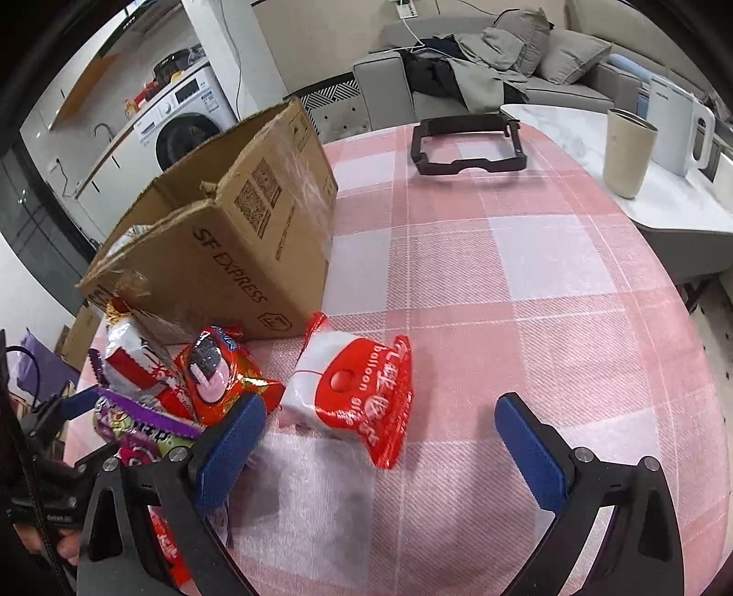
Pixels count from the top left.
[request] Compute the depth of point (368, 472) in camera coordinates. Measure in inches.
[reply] 5.1
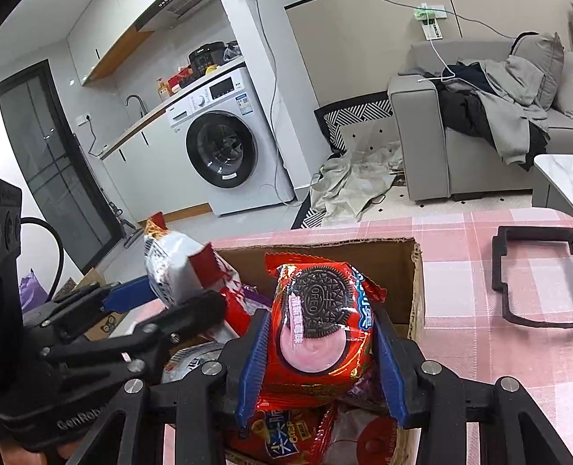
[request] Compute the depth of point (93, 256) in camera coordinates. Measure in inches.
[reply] 92.0
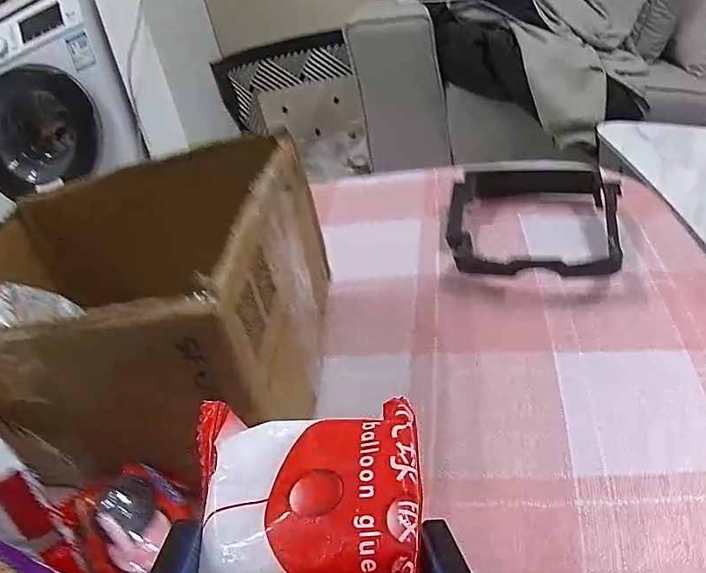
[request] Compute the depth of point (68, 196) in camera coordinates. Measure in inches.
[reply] 13.5
